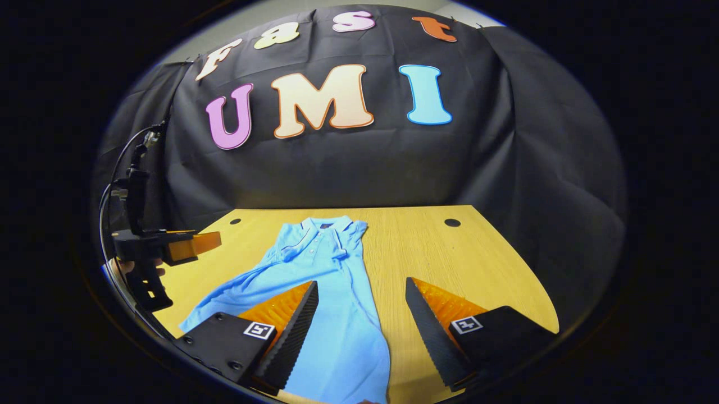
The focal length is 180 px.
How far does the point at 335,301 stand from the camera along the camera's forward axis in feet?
0.95

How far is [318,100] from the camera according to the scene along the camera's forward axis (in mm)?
502

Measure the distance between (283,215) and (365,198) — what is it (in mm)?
327

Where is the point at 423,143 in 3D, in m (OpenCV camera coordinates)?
(0.219, -0.249, 0.560)

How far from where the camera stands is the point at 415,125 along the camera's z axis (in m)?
0.53

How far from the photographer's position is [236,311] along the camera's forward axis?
0.24 meters

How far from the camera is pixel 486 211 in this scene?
0.67 meters

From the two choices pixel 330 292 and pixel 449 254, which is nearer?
pixel 330 292

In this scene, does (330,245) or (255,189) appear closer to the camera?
(330,245)

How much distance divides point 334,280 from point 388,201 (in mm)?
416

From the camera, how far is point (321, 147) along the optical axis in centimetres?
57.9

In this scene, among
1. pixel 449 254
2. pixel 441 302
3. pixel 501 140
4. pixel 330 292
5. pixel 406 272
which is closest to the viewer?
pixel 441 302

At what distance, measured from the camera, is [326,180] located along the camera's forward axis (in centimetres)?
64.0

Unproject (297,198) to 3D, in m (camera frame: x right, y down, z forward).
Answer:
(-0.245, -0.037, 0.680)

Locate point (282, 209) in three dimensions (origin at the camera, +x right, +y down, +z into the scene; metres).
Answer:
(-0.325, 0.012, 0.707)

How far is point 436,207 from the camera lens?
24.61 inches

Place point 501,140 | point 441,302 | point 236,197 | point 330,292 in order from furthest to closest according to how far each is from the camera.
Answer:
point 236,197 → point 501,140 → point 330,292 → point 441,302

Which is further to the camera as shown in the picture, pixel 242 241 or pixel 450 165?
pixel 450 165

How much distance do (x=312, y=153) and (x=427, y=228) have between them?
474 millimetres

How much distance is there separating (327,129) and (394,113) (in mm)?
233

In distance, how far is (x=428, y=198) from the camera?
65.8 cm

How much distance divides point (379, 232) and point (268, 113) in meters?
0.61

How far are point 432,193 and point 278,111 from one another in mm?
671
